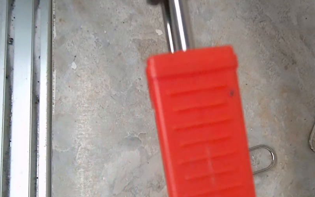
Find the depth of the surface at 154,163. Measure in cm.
31 cm
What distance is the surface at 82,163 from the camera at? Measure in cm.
32 cm
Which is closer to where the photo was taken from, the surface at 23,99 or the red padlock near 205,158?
The red padlock near 205,158
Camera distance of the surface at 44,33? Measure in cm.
37 cm
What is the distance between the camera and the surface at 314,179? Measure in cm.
28 cm
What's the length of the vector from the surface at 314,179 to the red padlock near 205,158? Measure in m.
0.30 m
